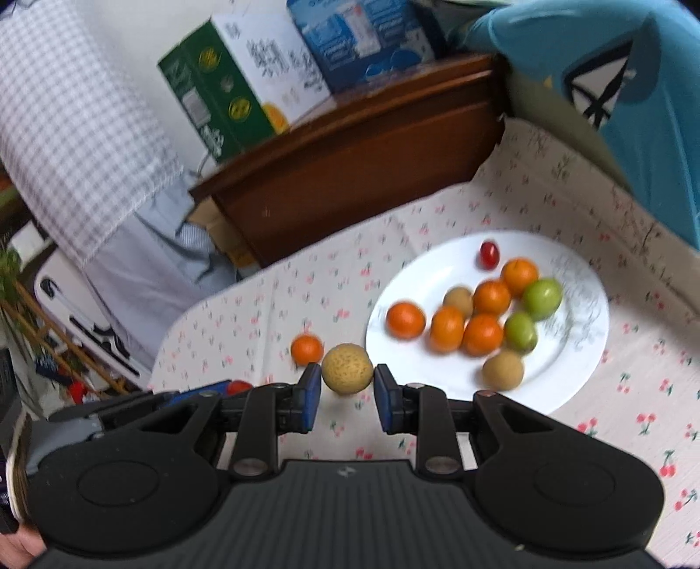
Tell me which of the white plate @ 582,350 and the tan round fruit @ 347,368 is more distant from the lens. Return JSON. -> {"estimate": "white plate"}
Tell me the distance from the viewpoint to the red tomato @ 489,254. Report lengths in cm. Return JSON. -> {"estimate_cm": 28.1}
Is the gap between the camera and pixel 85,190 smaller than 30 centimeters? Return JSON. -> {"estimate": false}
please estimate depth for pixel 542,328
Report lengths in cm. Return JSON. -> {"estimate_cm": 21.9}
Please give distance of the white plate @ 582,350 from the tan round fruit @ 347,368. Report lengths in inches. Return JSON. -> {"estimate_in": 6.7}
